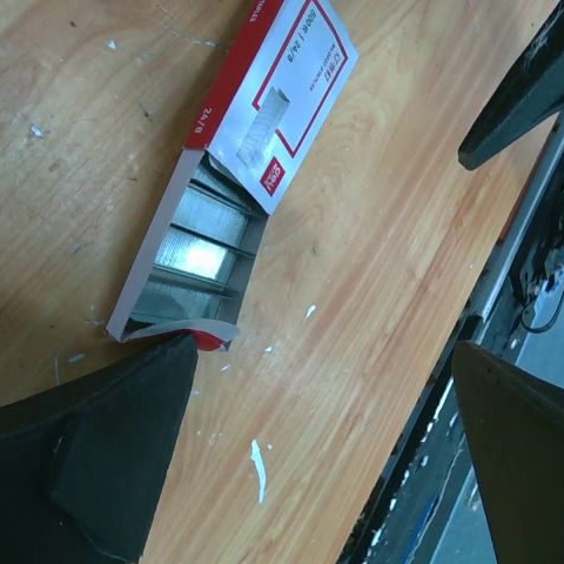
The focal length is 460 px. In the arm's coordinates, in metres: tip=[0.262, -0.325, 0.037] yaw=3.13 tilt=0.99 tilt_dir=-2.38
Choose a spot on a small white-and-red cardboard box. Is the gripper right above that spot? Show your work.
Small white-and-red cardboard box: pixel (287, 67)
Spot straight below the gripper: (250, 318)
Error right in the picture ~ 0.004 m
Error up in the picture ~ 0.086 m
Picture right, in the arm's axes = (cos(yaw), sin(yaw)) = (cos(3.13), sin(3.13)) = (-1.000, 0.012)
Picture up, in the arm's axes = (-sin(yaw), cos(yaw)) = (-0.012, -1.000)
Move = error right * picture right + error up * picture up = 0.004 * (-1.000, 0.012) + 0.086 * (-0.012, -1.000) = (-0.005, -0.086) m
New position = tip + move = (0.262, -0.325) + (-0.005, -0.086) = (0.257, -0.411) m
Length of the move = sqrt((-0.005)**2 + (-0.086)**2) = 0.086 m
Lined up (within 0.02 m)? 0.086 >= 0.02, so no
